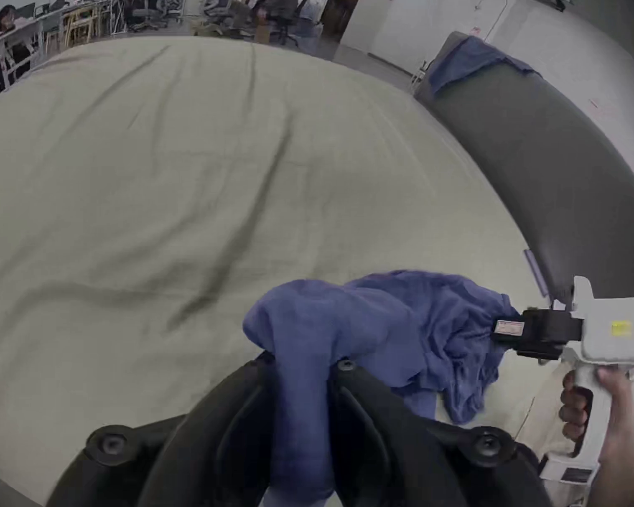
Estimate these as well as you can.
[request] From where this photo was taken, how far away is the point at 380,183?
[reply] From the look of it, the point at 380,183 is 432 mm from the camera.
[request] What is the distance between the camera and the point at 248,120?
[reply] From where the picture was taken, the point at 248,120 is about 391 mm away.
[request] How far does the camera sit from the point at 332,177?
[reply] The camera is separated from the point at 332,177 by 385 mm.
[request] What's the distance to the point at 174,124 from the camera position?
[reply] In camera coordinates, the point at 174,124 has a depth of 321 mm.
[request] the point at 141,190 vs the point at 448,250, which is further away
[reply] Checking the point at 141,190 against the point at 448,250, the farther from the camera turns out to be the point at 448,250.
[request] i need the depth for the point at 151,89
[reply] The distance from the camera to the point at 151,89 is 355 mm.
